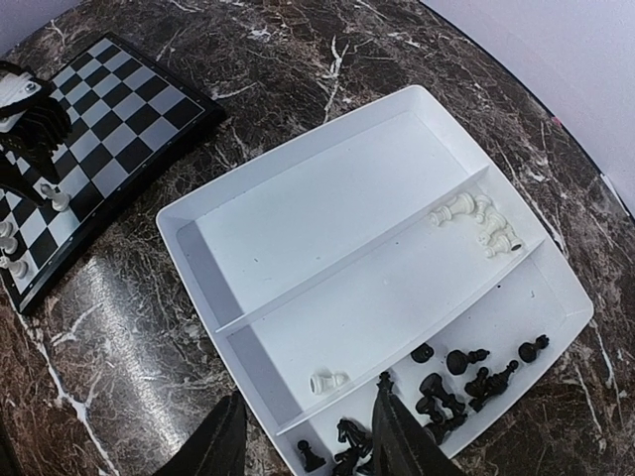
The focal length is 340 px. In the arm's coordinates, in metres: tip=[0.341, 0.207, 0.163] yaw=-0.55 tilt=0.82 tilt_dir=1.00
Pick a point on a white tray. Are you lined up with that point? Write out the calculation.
White tray: pixel (314, 265)
Spot straight below the gripper: (306, 384)
Offset right in the image ≈ 0.006 m
Offset up in the image ≈ 0.092 m
Image right, in the arm's axes = (cos(yaw), sin(yaw)) = (cos(-0.55), sin(-0.55)) = (0.853, -0.523)
Image up, in the arm's axes = (-sin(yaw), cos(yaw)) = (0.523, 0.853)
Move = offset right × image right + offset up × image up = 0.006 × (0.853, -0.523) + 0.092 × (0.523, 0.853) = (0.053, 0.075) m
Target = tip + move = (0.341, 0.207) + (0.053, 0.075) = (0.394, 0.282) m
Length of the move = √(0.053² + 0.075²) = 0.092 m
Lined up (within 0.02 m)? 0.092 ≥ 0.02, so no
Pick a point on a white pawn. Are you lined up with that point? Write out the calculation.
White pawn: pixel (61, 198)
Spot straight below the gripper: (306, 384)
Offset right in the image ≈ -0.232 m
Offset up in the image ≈ 0.145 m
Image right, in the arm's axes = (cos(yaw), sin(yaw)) = (cos(-0.55), sin(-0.55)) = (0.853, -0.523)
Image up, in the arm's axes = (-sin(yaw), cos(yaw)) = (0.523, 0.853)
Move = offset right × image right + offset up × image up = -0.232 × (0.853, -0.523) + 0.145 × (0.523, 0.853) = (-0.122, 0.245) m
Target = tip + move = (0.341, 0.207) + (-0.122, 0.245) = (0.219, 0.452) m
Length of the move = √((-0.122)² + 0.245²) = 0.274 m
Lined up (within 0.02 m)? 0.274 ≥ 0.02, so no
